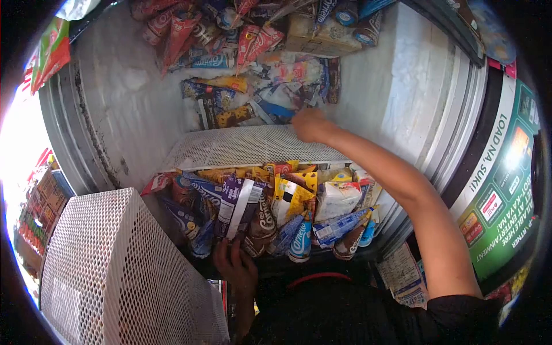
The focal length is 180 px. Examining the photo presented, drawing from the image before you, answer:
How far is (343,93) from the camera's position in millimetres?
508

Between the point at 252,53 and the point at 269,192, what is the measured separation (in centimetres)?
33.9

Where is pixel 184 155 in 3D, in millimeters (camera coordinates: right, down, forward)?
(-215, -47, 379)

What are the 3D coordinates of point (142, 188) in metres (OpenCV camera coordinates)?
(-0.268, 0.027, 0.280)

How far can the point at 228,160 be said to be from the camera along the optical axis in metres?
0.362

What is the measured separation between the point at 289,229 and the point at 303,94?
1.731ft

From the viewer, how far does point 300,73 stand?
21.22 inches

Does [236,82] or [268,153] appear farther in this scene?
[236,82]

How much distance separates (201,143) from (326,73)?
44.2 cm

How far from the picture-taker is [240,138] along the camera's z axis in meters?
0.442

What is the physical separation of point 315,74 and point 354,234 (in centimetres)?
52.4

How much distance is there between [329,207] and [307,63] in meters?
0.487

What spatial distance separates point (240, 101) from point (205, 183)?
0.370m

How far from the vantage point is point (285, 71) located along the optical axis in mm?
527

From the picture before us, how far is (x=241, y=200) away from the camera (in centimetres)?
27.4

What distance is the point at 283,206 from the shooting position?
30.2 cm

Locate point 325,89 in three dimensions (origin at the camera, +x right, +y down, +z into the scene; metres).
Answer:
(0.162, -0.279, 0.511)

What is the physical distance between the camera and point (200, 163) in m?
0.351

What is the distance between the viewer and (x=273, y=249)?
14.67 inches
